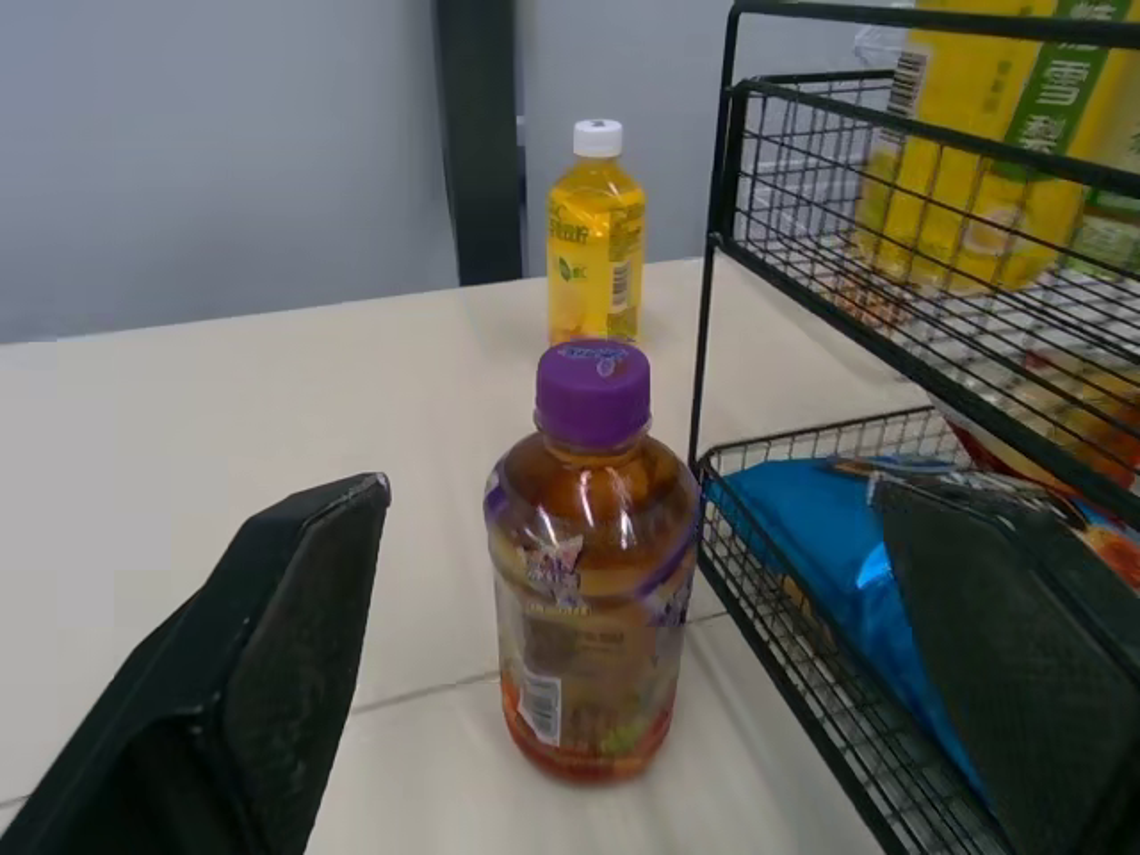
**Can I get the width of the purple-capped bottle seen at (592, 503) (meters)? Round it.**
0.06 meters

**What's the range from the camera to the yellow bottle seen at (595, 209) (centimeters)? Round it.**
42 centimeters

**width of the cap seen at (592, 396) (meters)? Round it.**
0.03 meters

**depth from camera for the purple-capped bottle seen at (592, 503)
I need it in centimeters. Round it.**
18 centimeters

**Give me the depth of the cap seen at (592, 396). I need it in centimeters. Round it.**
17 centimeters

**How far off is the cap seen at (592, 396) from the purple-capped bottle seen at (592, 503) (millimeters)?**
30 millimeters

